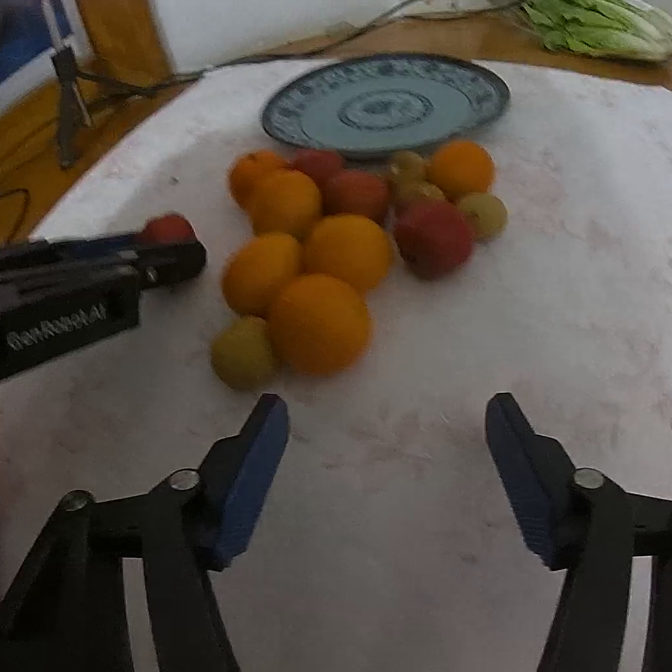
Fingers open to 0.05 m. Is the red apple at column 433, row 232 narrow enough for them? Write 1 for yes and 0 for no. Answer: 1
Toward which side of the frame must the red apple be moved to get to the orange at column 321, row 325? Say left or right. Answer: left
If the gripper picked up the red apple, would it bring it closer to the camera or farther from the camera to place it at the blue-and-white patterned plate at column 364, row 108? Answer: farther
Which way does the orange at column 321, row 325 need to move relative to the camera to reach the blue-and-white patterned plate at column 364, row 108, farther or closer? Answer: farther
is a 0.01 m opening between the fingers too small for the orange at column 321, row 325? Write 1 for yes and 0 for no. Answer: 1
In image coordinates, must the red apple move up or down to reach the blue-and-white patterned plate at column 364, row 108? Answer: up
